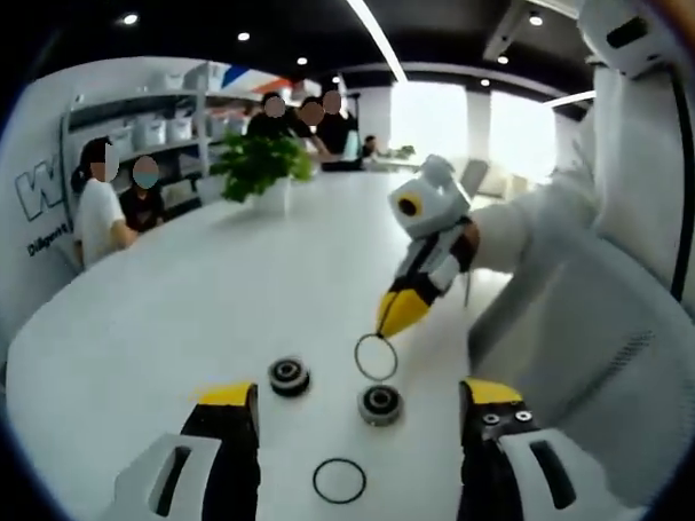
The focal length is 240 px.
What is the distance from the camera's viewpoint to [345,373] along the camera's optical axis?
24.4 cm

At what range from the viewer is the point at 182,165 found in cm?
217.2

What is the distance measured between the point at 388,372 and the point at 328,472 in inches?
5.03

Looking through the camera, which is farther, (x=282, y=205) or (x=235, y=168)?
(x=282, y=205)

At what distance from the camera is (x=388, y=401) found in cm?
19.0

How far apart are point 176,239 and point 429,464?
0.872 metres

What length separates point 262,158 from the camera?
0.675 metres

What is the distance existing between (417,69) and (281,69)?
244.0 centimetres

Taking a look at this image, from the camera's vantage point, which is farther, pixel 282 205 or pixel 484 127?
pixel 484 127

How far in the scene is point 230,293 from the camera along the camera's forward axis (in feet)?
1.273

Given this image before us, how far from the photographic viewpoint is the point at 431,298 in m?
0.212

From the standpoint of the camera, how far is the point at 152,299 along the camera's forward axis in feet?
1.209

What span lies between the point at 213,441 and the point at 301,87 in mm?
4726

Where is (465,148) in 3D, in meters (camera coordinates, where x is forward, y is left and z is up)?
(4.095, -2.334, 2.274)

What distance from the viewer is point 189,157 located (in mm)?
2190

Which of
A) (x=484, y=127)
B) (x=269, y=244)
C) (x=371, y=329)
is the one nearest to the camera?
(x=371, y=329)

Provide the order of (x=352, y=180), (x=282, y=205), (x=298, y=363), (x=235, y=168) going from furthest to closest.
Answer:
1. (x=352, y=180)
2. (x=282, y=205)
3. (x=235, y=168)
4. (x=298, y=363)

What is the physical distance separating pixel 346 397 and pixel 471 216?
24.7 centimetres

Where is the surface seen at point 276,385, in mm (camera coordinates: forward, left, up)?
(210, 71, -122)

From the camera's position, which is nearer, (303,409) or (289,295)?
(303,409)

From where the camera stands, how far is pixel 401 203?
25.2 centimetres

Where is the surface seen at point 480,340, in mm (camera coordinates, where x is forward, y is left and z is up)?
(270, -172, -103)

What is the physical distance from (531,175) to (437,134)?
213.3cm
